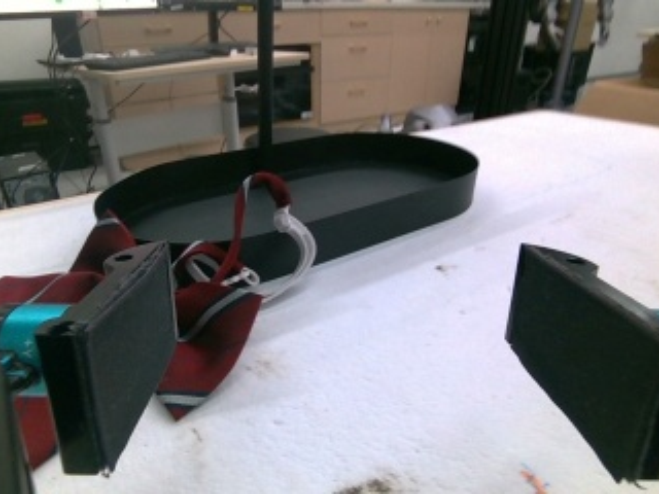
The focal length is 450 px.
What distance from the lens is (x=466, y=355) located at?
0.202 m

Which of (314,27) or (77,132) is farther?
(314,27)

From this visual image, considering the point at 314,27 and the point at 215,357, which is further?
the point at 314,27

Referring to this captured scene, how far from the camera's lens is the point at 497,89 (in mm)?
1472

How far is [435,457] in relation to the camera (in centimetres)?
15.5

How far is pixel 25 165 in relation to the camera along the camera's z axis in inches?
57.39

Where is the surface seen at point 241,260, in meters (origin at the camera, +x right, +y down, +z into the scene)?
(-0.047, 0.007, 0.238)

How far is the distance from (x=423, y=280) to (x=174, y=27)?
2459 millimetres

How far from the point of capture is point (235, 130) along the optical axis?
202.5 cm

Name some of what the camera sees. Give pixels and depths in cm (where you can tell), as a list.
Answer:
- tray (316, 196): 36.9 cm
- tie (202, 309)

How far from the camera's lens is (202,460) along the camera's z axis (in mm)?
151

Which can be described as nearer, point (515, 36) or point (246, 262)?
point (246, 262)

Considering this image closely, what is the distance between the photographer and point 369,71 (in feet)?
10.202

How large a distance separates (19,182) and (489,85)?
1.553 meters

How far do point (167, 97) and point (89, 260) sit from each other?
2.442 meters

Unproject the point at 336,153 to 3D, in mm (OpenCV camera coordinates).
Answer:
(6, -91, 435)

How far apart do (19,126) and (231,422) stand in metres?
2.710

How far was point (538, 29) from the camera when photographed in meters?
3.358
